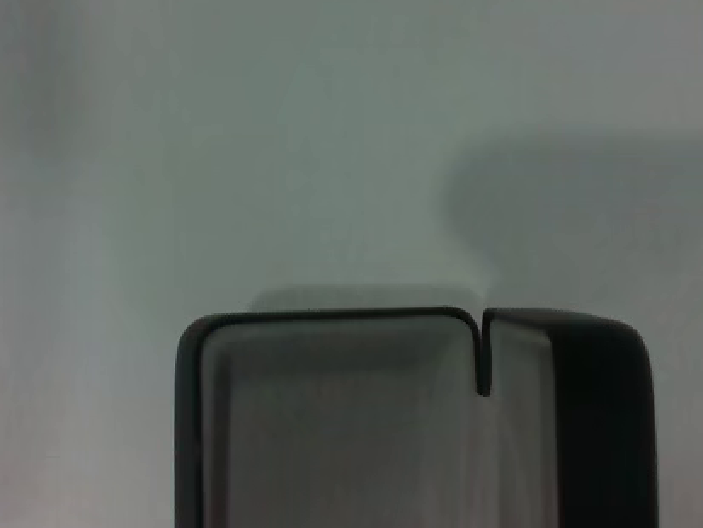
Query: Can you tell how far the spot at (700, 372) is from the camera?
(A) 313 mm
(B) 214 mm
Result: (A) 313 mm
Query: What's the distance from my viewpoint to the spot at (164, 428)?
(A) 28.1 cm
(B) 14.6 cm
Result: (A) 28.1 cm
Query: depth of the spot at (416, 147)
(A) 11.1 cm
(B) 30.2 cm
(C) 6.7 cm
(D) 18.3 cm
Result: (B) 30.2 cm
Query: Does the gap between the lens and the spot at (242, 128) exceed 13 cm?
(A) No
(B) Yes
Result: (B) Yes
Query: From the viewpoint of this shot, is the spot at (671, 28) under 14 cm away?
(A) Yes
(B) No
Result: (B) No
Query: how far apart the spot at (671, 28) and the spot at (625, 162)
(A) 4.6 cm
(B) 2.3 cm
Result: (A) 4.6 cm
